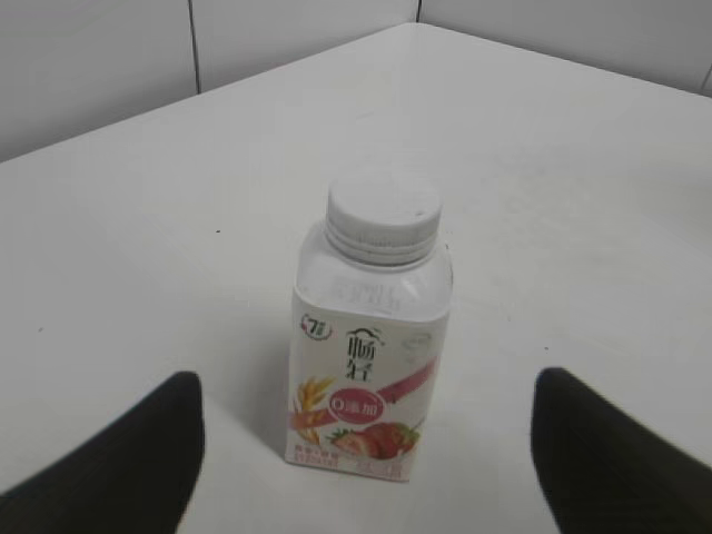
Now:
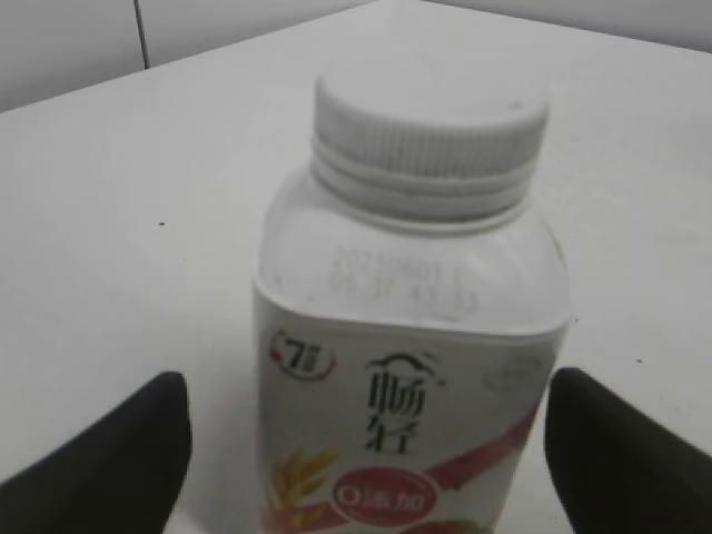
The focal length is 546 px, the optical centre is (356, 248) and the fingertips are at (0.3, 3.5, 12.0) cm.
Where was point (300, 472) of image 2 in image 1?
[313, 390]
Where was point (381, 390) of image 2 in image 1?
[354, 346]
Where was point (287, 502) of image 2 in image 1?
[305, 408]
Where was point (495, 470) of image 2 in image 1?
[414, 393]
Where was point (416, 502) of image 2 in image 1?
[373, 409]
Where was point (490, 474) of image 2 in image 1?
[411, 395]
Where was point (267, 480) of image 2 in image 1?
[295, 395]
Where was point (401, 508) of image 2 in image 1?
[364, 413]
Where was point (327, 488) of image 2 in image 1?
[326, 400]
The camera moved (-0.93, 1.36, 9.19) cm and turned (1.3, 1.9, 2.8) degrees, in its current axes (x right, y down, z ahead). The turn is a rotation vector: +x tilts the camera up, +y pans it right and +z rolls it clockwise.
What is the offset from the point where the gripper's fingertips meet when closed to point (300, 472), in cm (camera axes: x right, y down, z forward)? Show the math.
Same point in image 1: (313, 390)
Lens distortion: small
With the camera's turn undone = (313, 390) rotated by (-1.3, -1.9, -2.8) degrees = (302, 406)
Shift in y = 406 − 472 = -66 px
Pixels from centre = 406 − 248 = 158 px
Depth = (focal length × move down − pixels from centre × move ahead) / shift = (546 × 1.36 − 158 × 9.19) / (-66) = (742.56 − 1452.02) / (-66) = -709.46 / (-66) = 10.7 cm
Right of the camera = (x − centre x) × depth / focal length = (300 − 356) × 10.7 / 546 = -1.1 cm
Down from the camera = (y − centre y) × depth / focal length = (472 − 248) × 10.7 / 546 = 4.4 cm
From the fingertips = (right, down, depth) − fingertips = (-1.1, 4.4, 10.7) − (0.3, 3.5, 12.0) = (-1.4, 0.9, -1.3) cm
If I closed now, would that point be between the fingertips? yes
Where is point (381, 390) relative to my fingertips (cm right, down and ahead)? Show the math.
Same point in image 1: (354, 346)
Lens distortion: small
With the camera's turn undone = (354, 346) rotated by (-1.3, -1.9, -2.8) degrees = (341, 359)
Shift in x = 341 − 381 = -40 px
Pixels from centre = 341 − 356 = -15 px
Depth = (focal length × move right − pixels from centre × move ahead) / shift = (546 × (-0.93) − (-15) × 9.19) / (-40) = (-507.78 − (-137.85)) / (-40) = -369.93 / (-40) = 9.2 cm
Right of the camera = (x − centre x) × depth / focal length = (381 − 356) × 9.2 / 546 = 0.4 cm
Down from the camera = (y − centre y) × depth / focal length = (390 − 248) × 9.2 / 546 = 2.4 cm
From the fingertips = (right, down, depth) − fingertips = (0.4, 2.4, 9.2) − (0.3, 3.5, 12.0) = (0.1, -1.1, -2.8) cm
If I closed now, would that point be between the fingertips? no
